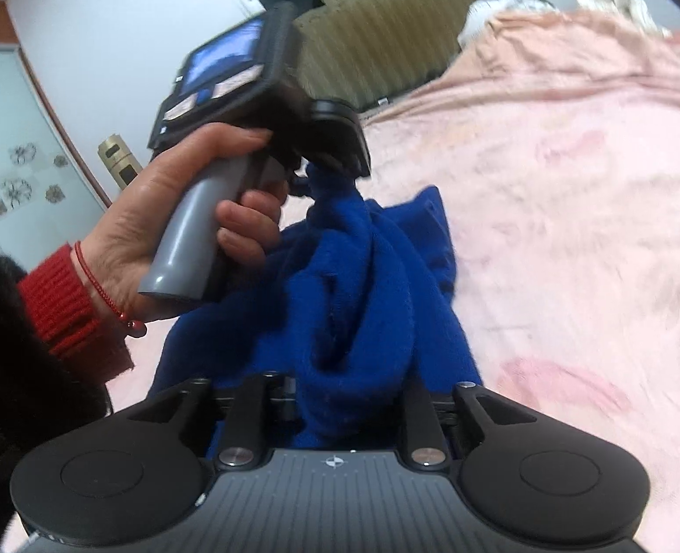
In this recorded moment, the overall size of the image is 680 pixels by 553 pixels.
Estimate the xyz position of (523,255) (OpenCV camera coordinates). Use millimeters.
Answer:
(107, -13, 170)

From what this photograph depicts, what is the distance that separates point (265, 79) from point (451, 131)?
1.105 feet

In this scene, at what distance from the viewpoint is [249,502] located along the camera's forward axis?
1.69 inches

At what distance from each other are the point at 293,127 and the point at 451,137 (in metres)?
0.29

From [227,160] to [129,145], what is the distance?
164.3 centimetres

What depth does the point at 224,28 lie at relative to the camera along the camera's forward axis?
115.3 cm

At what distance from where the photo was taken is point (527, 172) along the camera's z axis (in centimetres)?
23.5

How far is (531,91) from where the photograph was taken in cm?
34.7

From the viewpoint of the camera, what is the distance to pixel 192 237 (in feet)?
0.45

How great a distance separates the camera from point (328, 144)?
187 mm

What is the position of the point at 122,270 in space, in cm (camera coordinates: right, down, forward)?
(-10.3, -0.4, 13.1)

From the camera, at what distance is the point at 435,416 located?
7.2 cm

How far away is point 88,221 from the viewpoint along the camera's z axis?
1216 mm

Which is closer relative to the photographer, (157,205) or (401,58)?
(157,205)

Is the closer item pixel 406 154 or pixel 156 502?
pixel 156 502

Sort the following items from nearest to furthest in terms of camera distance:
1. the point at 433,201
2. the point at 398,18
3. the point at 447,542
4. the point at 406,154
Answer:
the point at 447,542
the point at 433,201
the point at 406,154
the point at 398,18

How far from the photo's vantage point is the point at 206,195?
0.14 m

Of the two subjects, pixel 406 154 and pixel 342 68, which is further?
pixel 342 68

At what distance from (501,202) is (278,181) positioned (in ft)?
0.53

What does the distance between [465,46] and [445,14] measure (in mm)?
889

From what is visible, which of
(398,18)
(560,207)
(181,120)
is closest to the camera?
(181,120)

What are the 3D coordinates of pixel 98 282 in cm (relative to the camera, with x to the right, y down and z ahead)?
(-11.4, 0.2, 12.5)

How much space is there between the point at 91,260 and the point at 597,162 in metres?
0.34
